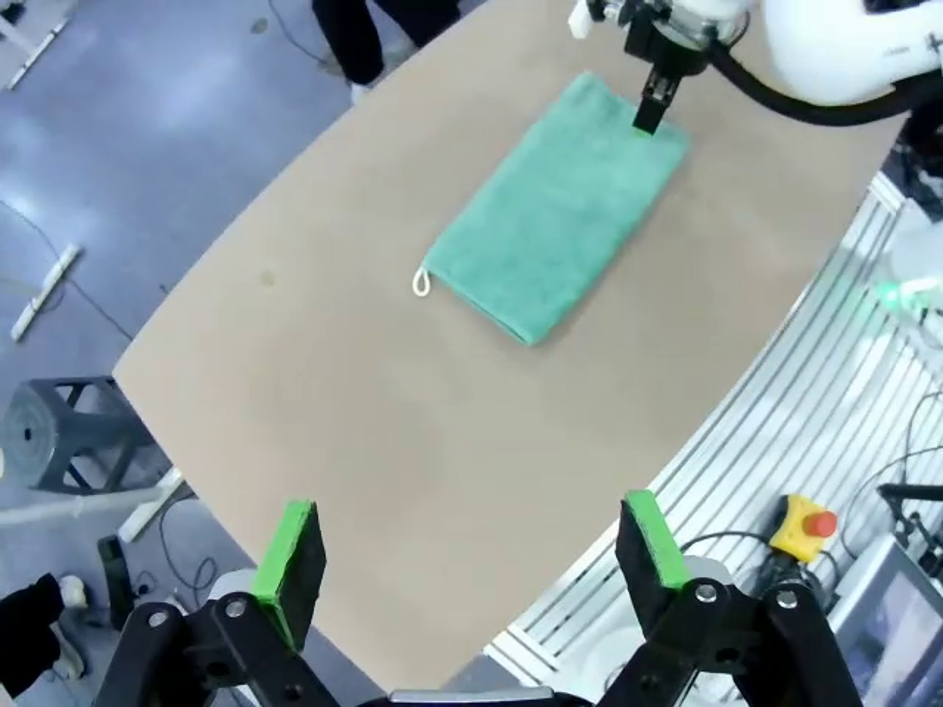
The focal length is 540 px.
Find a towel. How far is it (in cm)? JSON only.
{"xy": [532, 242], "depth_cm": 61.4}
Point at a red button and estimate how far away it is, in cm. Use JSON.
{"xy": [819, 523], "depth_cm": 58.3}
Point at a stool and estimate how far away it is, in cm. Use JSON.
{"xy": [44, 433], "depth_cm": 113.9}
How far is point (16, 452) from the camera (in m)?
1.134
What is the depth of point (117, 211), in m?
1.666
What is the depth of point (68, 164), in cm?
172.5
